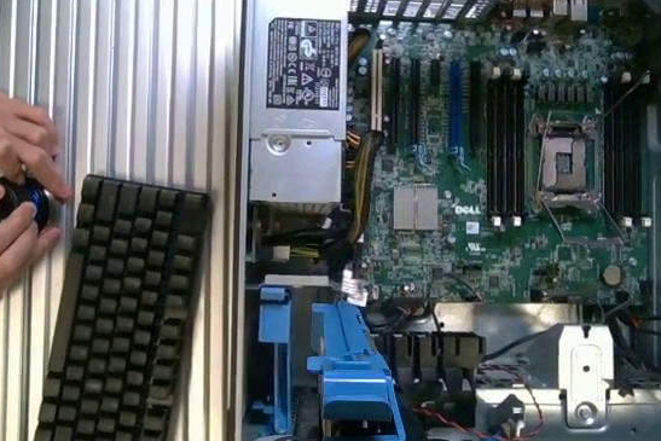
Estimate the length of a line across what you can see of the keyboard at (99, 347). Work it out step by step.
Actual size ≈ 12.2 cm
Edge pixels: (53, 339), (180, 363)
Size in the image = √((180 − 53)² + (363 − 339)²) = 129 px
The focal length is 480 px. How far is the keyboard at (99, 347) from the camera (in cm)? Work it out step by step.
Depth = focal length × actual size / size in the image = 480 × 12.2 / 129 = 45.4 cm
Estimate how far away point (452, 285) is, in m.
0.479
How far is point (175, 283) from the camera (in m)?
0.454
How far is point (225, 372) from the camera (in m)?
0.476
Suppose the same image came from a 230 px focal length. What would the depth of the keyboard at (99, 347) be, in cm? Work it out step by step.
Depth = focal length × actual size / size in the image = 230 × 12.2 / 129 = 21.8 cm
